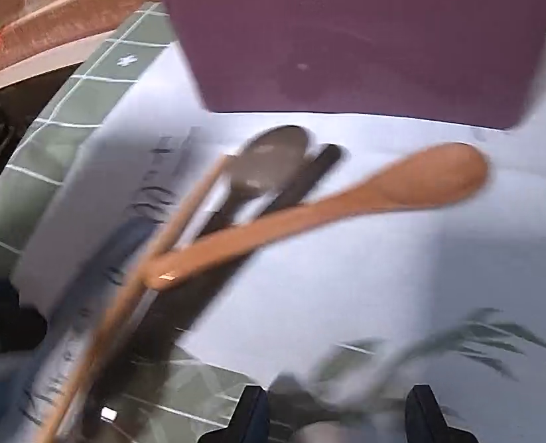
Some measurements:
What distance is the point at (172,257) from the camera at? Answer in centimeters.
15.8 cm, roughly.
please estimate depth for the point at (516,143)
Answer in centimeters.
About 16.9 cm from the camera.
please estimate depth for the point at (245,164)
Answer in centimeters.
Roughly 19.2 cm.
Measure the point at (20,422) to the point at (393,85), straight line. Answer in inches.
That's roughly 8.9 in.
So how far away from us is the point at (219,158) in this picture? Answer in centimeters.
20.0 cm or so.
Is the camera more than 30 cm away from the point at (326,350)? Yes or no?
No
